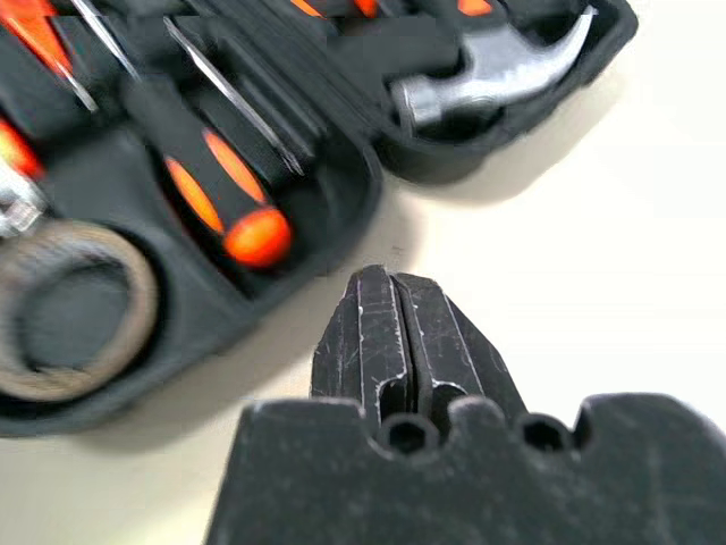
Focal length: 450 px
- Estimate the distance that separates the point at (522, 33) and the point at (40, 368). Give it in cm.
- 21 centimeters.
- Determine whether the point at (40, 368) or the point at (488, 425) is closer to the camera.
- The point at (488, 425).
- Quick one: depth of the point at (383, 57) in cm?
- 17 centimeters.
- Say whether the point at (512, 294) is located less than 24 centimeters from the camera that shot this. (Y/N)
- Y.
